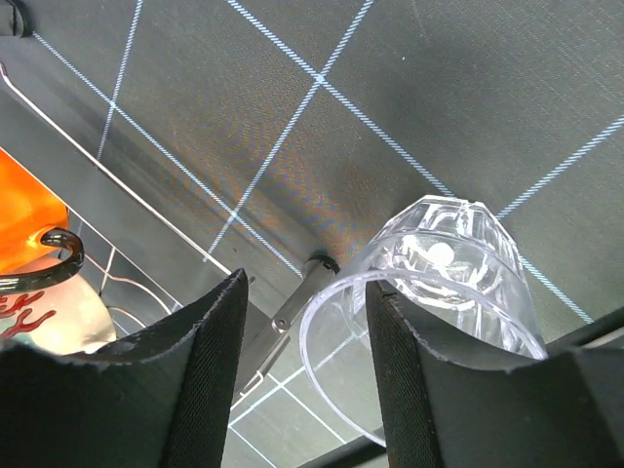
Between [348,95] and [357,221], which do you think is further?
[357,221]

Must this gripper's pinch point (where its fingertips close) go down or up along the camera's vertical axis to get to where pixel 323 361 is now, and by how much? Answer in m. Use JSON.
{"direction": "down", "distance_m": 0.034}

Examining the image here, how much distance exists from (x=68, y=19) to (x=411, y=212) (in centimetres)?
24.1

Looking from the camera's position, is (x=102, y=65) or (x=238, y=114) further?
(x=102, y=65)

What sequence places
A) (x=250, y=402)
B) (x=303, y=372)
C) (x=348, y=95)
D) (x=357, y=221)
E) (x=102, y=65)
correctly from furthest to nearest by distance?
1. (x=250, y=402)
2. (x=303, y=372)
3. (x=102, y=65)
4. (x=357, y=221)
5. (x=348, y=95)

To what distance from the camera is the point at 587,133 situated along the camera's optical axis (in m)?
0.152

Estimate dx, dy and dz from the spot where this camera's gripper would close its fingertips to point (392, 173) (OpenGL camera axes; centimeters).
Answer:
(4.3, 4.9, -4.4)

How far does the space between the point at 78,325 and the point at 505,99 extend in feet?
0.923

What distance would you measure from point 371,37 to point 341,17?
0.055 feet

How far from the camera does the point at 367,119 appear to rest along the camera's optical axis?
186mm

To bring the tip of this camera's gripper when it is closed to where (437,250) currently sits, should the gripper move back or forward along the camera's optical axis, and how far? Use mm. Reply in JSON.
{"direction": "forward", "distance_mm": 48}

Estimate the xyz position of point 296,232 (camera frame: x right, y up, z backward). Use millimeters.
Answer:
(-10, 1, -234)

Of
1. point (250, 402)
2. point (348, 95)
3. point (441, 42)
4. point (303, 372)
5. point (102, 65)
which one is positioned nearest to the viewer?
point (441, 42)

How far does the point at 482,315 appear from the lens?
0.204m

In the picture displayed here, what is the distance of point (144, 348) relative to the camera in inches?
2.98

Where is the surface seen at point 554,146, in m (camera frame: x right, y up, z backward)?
(0.101, 0.037, -0.159)

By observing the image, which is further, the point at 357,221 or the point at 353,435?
the point at 353,435

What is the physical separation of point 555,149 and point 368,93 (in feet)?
0.279

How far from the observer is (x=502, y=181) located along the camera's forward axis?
0.568 feet

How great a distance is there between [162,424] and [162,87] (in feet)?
0.708

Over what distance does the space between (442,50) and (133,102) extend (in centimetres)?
18.9

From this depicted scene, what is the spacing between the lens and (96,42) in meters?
0.234

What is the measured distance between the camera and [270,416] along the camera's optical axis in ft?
1.106

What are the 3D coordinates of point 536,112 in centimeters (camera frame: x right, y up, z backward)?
(9.2, 5.0, -15.6)

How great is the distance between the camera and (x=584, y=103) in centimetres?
14.8

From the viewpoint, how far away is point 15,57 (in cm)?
26.9

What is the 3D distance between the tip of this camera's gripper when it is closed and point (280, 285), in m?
0.113
